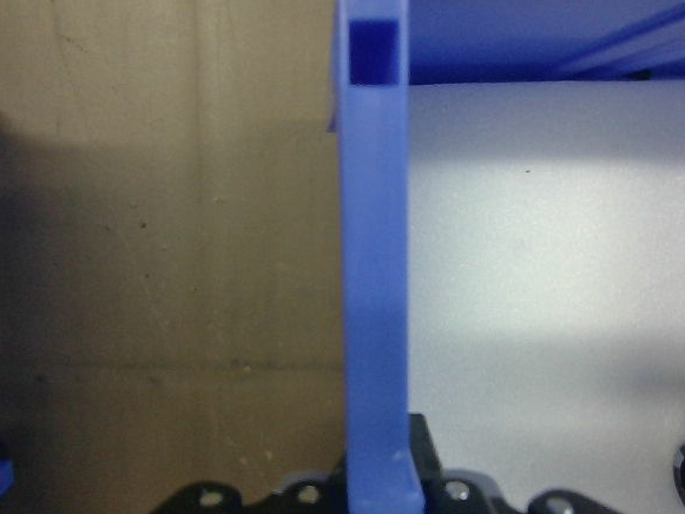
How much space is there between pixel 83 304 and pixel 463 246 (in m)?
0.20

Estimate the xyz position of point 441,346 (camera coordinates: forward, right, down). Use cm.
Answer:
(28.2, 5.1, 4.6)

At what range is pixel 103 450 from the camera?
29.6 centimetres

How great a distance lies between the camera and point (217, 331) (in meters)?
0.28

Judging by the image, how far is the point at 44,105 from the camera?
26.2 centimetres

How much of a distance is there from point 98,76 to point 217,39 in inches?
2.34

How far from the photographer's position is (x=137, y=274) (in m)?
0.28

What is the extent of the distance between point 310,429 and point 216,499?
0.19 m

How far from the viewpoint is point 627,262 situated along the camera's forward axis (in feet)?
0.90

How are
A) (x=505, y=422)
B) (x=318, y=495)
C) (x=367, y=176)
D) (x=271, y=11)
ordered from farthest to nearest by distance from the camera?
(x=505, y=422)
(x=271, y=11)
(x=318, y=495)
(x=367, y=176)

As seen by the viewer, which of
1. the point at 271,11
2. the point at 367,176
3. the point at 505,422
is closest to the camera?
the point at 367,176

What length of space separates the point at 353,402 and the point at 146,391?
0.22 metres

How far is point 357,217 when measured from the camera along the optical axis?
0.09 meters

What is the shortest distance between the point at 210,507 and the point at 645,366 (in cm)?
25.7

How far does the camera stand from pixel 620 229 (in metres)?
0.27

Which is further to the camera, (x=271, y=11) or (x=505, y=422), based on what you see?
(x=505, y=422)

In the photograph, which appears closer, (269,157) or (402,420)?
(402,420)

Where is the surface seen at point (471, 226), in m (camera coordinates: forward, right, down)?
(0.271, 0.064, -0.015)

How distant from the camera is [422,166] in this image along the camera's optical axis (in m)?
0.27

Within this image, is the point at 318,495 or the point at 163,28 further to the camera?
the point at 163,28

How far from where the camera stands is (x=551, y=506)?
0.11m

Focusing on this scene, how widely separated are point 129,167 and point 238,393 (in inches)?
5.03

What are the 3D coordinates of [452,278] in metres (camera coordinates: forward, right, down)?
(0.276, 0.056, 0.011)
